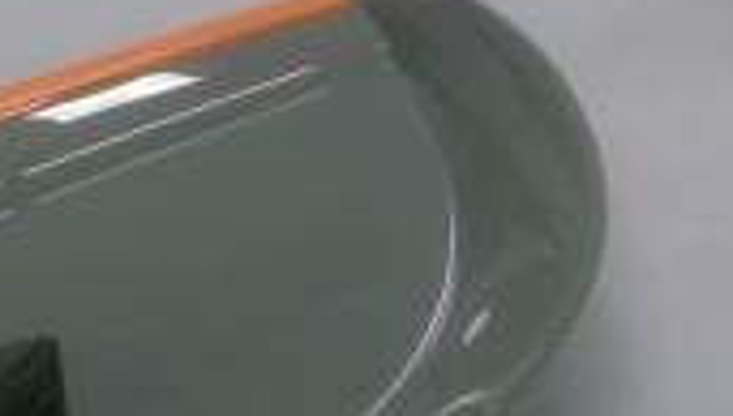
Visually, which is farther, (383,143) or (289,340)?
(383,143)

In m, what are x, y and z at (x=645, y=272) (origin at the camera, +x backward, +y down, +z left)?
(-0.190, 0.013, -0.058)

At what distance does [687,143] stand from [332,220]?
0.290ft

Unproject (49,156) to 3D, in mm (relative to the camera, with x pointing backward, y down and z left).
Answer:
(-206, -11, 69)

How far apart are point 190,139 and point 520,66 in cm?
7.4

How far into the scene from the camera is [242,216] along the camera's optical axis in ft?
0.64

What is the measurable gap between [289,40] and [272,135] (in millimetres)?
34

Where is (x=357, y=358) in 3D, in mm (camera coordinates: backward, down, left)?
(-170, 28, 1)

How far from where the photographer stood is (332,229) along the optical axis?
19.4 centimetres

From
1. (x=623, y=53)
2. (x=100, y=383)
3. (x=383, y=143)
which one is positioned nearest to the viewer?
(x=100, y=383)

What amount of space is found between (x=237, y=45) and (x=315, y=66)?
0.80 inches

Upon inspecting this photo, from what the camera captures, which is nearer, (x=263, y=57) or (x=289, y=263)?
(x=289, y=263)

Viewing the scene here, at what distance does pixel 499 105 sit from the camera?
0.675 ft

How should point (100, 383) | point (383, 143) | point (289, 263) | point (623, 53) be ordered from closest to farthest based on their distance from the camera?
point (100, 383)
point (289, 263)
point (383, 143)
point (623, 53)

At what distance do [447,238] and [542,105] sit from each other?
0.04 meters

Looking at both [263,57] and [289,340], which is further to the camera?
[263,57]

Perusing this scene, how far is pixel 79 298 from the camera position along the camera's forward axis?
17.9cm

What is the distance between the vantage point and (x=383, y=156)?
0.691 feet

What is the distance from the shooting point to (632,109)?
22.9 cm

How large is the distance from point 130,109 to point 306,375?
0.279ft

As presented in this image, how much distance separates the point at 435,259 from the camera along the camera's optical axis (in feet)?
0.62

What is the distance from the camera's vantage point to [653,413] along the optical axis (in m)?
0.16

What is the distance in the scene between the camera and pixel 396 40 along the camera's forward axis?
0.763 ft
